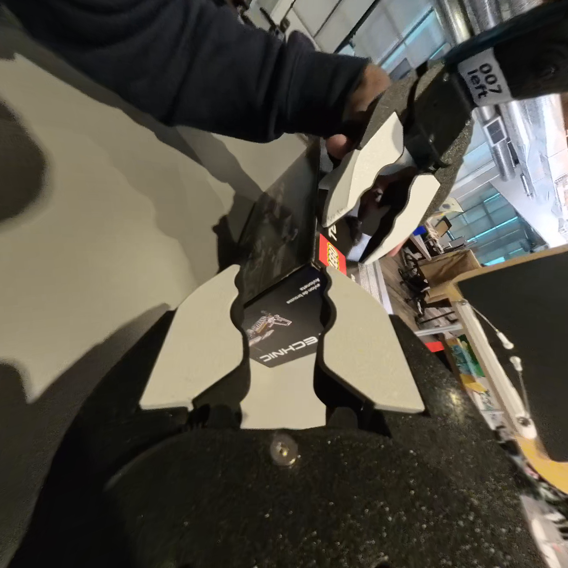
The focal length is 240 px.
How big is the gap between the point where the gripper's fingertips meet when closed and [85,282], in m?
0.155

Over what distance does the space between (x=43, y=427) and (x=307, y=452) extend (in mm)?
173

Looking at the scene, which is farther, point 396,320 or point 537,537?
point 537,537

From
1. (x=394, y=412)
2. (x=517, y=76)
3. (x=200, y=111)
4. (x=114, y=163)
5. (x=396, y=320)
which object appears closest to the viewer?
(x=394, y=412)

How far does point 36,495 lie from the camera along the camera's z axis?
124 millimetres

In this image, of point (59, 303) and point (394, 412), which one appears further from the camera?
point (59, 303)

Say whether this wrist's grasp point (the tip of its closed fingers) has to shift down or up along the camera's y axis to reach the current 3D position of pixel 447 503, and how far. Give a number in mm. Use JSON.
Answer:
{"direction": "down", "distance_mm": 49}

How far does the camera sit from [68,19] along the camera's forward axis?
20.1 cm

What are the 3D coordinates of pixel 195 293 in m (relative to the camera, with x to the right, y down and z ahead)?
(-0.038, 0.004, 0.102)

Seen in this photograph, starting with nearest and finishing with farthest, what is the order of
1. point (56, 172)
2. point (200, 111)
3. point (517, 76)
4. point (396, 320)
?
point (396, 320) < point (517, 76) < point (56, 172) < point (200, 111)

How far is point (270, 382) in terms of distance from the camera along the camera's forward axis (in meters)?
0.260

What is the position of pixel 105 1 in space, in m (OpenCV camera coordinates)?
(-0.145, -0.229, 0.193)

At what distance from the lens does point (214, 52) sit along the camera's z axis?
0.781 feet

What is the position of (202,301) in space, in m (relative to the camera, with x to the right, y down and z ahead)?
(-0.033, 0.007, 0.097)

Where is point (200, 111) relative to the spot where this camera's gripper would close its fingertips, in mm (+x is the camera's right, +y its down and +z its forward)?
(-95, -189, 129)

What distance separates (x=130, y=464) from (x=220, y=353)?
0.108ft

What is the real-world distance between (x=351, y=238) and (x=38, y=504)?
22.0 cm

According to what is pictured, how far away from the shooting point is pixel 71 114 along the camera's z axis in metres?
0.237

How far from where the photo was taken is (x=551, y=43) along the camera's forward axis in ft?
0.416

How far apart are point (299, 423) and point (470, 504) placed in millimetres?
246

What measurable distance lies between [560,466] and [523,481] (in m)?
1.543

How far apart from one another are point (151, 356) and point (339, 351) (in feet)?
0.194

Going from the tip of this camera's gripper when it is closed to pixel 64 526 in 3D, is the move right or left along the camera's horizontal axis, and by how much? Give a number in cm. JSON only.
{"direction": "left", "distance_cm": 3.8}

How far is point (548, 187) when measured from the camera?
466.5 cm

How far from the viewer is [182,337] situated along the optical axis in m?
0.080

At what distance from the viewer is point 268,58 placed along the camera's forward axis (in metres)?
0.242

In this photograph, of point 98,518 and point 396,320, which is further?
point 396,320
